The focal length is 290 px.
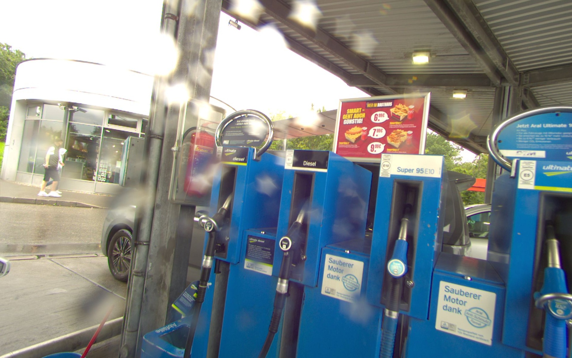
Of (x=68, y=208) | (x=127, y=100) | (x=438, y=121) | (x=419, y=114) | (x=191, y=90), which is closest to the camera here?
(x=419, y=114)

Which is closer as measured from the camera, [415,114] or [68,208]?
[415,114]

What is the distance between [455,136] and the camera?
14.4 metres

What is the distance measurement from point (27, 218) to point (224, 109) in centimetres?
786

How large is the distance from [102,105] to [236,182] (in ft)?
46.1

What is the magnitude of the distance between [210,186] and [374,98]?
1126mm

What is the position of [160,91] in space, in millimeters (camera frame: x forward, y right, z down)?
(2000, -861, -627)

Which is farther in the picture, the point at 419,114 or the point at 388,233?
the point at 388,233

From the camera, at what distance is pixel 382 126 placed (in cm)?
129

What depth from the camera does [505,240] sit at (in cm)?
135

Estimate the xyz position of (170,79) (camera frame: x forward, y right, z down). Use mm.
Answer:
(2016, -800, -708)

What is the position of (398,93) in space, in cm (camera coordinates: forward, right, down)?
(135, 51, -41)

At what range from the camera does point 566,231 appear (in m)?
5.49

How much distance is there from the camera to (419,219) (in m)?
2.09

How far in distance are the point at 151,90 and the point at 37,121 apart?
16662 mm

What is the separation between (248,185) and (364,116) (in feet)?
1.97

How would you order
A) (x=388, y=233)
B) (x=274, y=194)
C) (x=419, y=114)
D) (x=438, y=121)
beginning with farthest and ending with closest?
1. (x=388, y=233)
2. (x=274, y=194)
3. (x=438, y=121)
4. (x=419, y=114)

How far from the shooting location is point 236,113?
1.34 meters

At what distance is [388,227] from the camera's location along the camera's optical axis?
2287mm

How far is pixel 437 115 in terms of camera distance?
49.8 inches

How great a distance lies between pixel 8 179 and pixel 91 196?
5288 mm

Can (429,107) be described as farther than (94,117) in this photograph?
No

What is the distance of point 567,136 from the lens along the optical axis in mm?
11772
